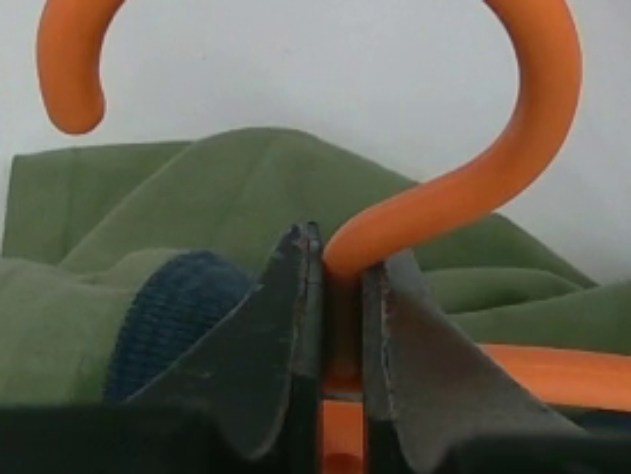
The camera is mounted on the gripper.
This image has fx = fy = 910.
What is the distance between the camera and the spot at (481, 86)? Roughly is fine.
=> Depth: 37 centimeters.
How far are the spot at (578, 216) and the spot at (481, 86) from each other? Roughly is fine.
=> Best guess: 7 centimeters.
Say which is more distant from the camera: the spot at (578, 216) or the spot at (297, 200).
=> Farther: the spot at (578, 216)
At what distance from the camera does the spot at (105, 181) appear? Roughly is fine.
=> The depth is 34 centimeters.
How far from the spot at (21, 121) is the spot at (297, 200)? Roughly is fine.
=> It's about 12 centimeters.
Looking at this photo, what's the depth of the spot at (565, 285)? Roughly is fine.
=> It's about 31 centimeters away.
